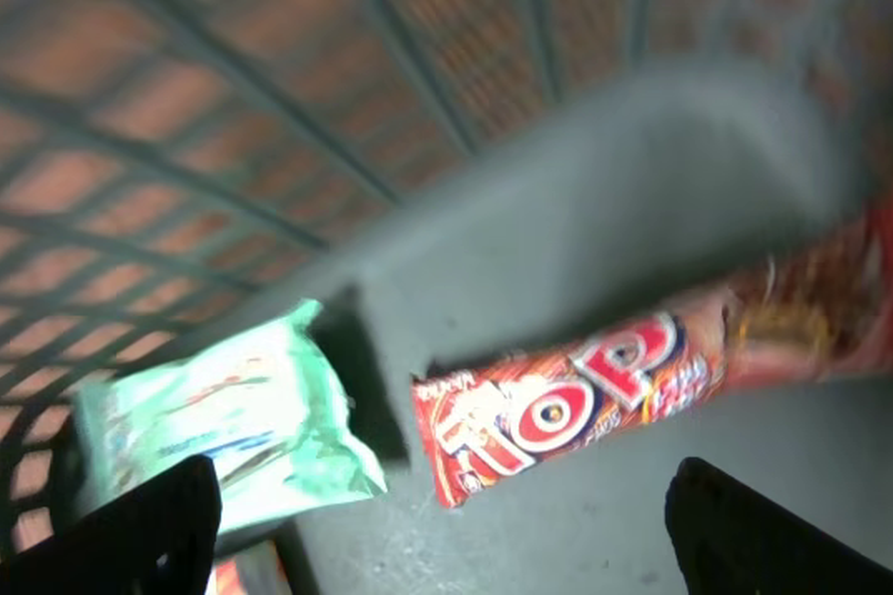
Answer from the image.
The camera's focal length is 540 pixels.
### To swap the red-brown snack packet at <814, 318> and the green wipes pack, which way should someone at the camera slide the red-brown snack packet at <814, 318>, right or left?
Left

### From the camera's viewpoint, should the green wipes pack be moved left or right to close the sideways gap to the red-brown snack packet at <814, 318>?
Right

